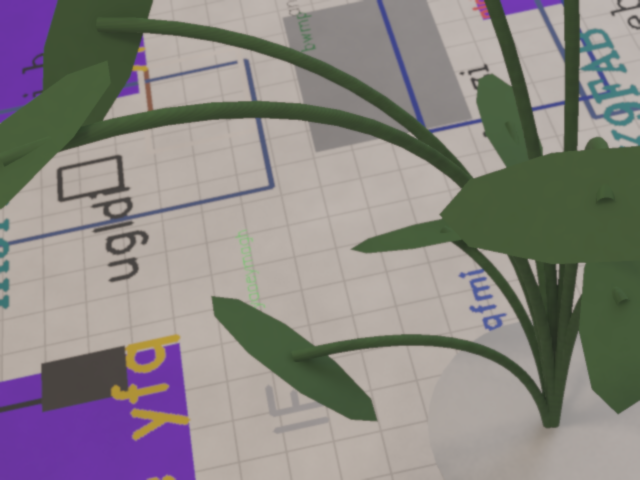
depth difference (point [177, 327] farther than point [597, 471]): 7 in
farther target (point [280, 290], point [131, 95]): point [131, 95]
farther target (point [199, 289], point [538, 363]): point [199, 289]
point [199, 289] ↔ point [131, 95] distance: 7 in
point [165, 208] camera range: 26 in
d(point [177, 327], point [597, 471]): 10 in
